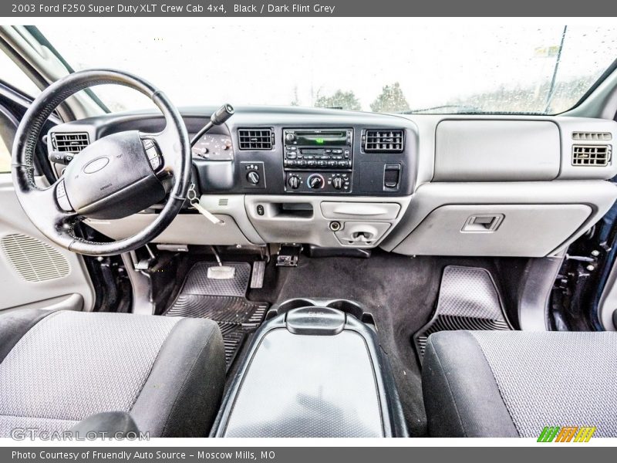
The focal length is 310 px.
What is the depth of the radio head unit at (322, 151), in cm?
132.8
